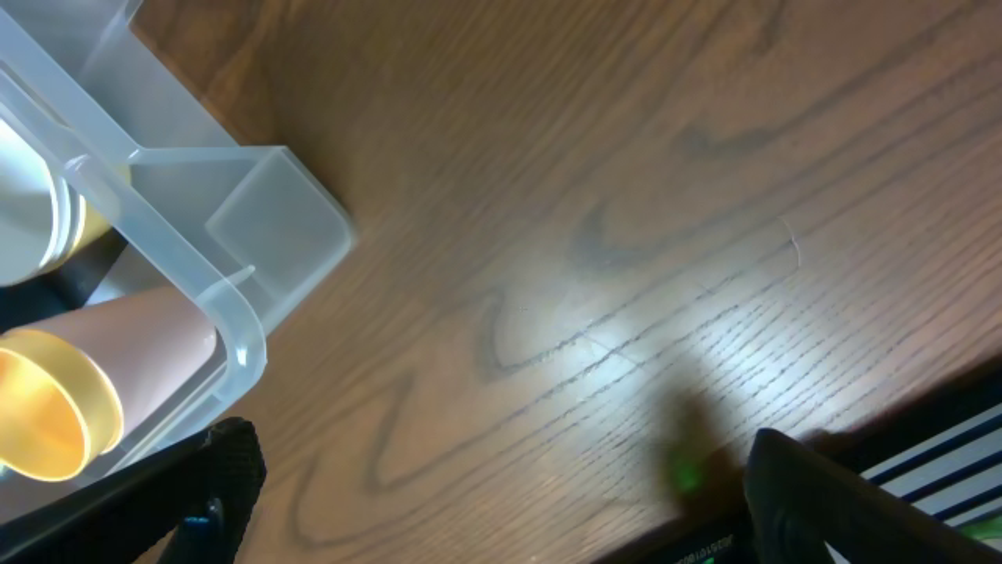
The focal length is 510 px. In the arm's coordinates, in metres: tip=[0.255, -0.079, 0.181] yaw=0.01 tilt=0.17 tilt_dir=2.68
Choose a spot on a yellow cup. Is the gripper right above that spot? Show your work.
Yellow cup: pixel (60, 406)
Where the gripper would land: (551, 222)
Gap right in the picture ≈ -0.213 m
Gap up in the picture ≈ -0.068 m
Picture right, in the arm's axes = (cos(yaw), sin(yaw)) = (cos(0.01), sin(0.01)) = (1.000, 0.010)
Picture up, in the arm's axes = (-sin(yaw), cos(yaw)) = (-0.010, 1.000)
Move = gap right × picture right + gap up × picture up = -0.213 × (1.000, 0.010) + (-0.068) × (-0.010, 1.000) = (-0.212, -0.070) m
Goal = tip + move = (0.255, -0.079) + (-0.212, -0.070) = (0.043, -0.149) m
Distance to move = √((-0.212)² + (-0.070)²) = 0.223 m
Lined up (within 0.02 m)? 0.223 ≥ 0.02, so no
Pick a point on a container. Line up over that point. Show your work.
Container: pixel (230, 221)
Where the gripper would land: (551, 222)
Gap right in the picture ≈ -0.191 m
Gap up in the picture ≈ -0.007 m
Picture right, in the arm's axes = (cos(yaw), sin(yaw)) = (cos(0.01), sin(0.01)) = (1.000, 0.010)
Picture up, in the arm's axes = (-sin(yaw), cos(yaw)) = (-0.010, 1.000)
Move = gap right × picture right + gap up × picture up = -0.191 × (1.000, 0.010) + (-0.007) × (-0.010, 1.000) = (-0.191, -0.009) m
Goal = tip + move = (0.255, -0.079) + (-0.191, -0.009) = (0.064, -0.088) m
Distance to move = √((-0.191)² + (-0.009)²) = 0.191 m
Lined up before the move (within 0.02 m)? 0.191 ≥ 0.02, so no
